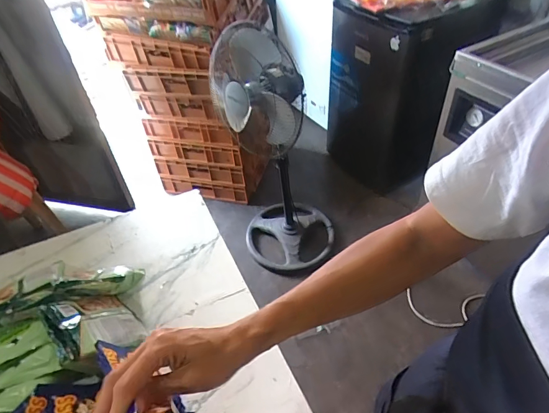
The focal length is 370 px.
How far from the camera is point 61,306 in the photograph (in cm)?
64.1

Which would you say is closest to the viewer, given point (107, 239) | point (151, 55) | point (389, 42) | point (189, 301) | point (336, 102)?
point (189, 301)

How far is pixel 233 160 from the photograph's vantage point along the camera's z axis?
189.9 centimetres

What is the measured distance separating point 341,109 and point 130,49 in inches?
40.84

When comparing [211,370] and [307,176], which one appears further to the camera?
[307,176]

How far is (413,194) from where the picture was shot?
6.817 feet

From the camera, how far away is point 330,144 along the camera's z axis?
1.937m

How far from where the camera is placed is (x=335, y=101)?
6.358 ft

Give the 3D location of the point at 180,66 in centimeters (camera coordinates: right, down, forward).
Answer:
(-42.8, -63.5, 169.0)

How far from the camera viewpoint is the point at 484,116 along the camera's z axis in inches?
48.19

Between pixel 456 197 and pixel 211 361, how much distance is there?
25.4 cm

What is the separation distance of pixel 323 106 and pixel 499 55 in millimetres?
1370

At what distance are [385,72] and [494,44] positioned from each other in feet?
1.505

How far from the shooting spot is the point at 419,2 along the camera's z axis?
4.638ft

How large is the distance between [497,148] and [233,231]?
72.98 inches

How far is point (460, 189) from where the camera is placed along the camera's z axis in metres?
0.309

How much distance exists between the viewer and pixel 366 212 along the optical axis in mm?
2056

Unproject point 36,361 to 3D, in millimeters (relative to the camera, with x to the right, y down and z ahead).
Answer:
(-374, 243, 585)

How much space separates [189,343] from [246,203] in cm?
181.6

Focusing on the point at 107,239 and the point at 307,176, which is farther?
the point at 307,176

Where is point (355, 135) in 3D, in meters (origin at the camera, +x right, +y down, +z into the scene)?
(0.408, -0.355, 1.868)

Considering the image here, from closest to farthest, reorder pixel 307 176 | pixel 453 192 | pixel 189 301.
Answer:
pixel 453 192 → pixel 189 301 → pixel 307 176
